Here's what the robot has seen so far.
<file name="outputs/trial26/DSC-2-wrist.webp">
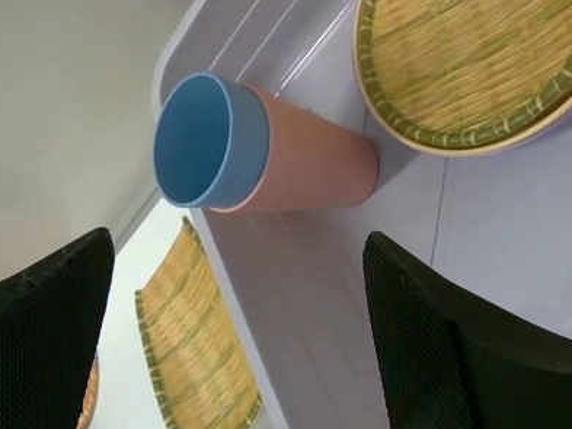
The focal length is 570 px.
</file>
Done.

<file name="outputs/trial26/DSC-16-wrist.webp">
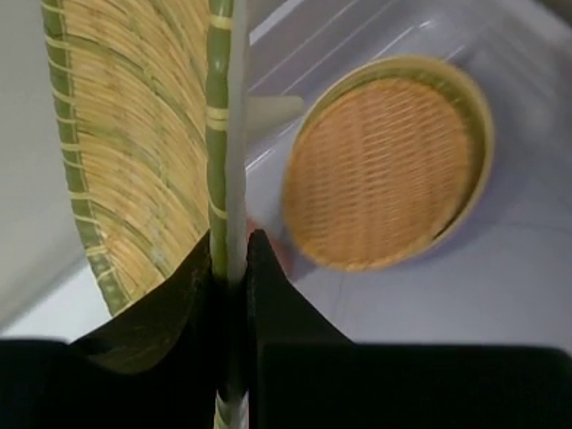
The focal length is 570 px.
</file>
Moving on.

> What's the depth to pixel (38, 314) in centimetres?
74
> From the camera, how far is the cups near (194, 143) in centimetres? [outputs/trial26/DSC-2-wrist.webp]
40
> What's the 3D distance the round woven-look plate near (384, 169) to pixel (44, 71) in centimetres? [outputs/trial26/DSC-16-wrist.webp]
33
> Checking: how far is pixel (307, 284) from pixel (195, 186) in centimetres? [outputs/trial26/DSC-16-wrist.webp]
36
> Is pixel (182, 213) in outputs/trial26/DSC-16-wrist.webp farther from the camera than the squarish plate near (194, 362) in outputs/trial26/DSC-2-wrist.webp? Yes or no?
No
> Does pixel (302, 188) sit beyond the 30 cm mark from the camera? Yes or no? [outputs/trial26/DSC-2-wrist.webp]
Yes
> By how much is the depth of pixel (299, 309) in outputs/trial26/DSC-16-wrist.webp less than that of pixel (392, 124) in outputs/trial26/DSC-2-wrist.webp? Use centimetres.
30
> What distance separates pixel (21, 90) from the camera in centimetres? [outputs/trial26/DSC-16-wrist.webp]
52
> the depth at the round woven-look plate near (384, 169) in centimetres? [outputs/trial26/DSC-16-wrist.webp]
51
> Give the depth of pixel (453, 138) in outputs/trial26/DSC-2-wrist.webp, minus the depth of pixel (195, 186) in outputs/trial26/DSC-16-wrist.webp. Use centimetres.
17
